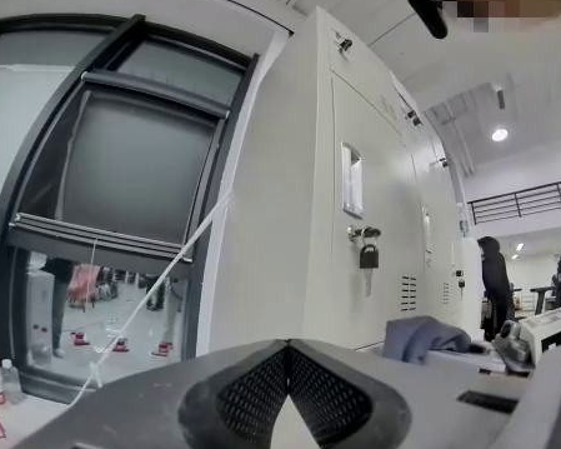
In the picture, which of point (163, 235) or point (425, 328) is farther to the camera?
point (163, 235)

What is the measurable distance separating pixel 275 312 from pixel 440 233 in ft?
1.78

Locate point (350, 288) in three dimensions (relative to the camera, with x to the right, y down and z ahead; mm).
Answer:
(81, 73, 202)

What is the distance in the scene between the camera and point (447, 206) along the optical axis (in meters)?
0.58

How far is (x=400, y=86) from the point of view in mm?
585

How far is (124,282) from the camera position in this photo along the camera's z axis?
648 mm

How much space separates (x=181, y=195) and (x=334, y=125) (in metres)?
0.84

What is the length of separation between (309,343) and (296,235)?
5.03 inches

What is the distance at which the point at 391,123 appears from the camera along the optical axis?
15.57 inches

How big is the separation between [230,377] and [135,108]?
1.30 m

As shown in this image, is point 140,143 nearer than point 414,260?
No

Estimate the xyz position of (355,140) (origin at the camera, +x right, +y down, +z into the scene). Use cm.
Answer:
(11.6, -13.3, 27.4)

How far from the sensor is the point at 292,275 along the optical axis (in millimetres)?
197

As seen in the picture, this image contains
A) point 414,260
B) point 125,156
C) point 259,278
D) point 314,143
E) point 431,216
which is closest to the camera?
point 314,143

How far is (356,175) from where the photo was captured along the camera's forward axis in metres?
0.25

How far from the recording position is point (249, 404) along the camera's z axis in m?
0.06

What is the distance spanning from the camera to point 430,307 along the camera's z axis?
336 millimetres

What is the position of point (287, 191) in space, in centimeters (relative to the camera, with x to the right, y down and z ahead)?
(1.0, -4.4, 25.3)

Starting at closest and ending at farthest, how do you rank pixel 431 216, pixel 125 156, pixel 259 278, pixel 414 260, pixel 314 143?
pixel 314 143 < pixel 259 278 < pixel 414 260 < pixel 431 216 < pixel 125 156

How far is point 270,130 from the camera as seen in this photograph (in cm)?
40.2

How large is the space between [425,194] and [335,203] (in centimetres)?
38.3

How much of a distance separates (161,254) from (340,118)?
76.1cm

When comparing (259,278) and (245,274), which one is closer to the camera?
(259,278)
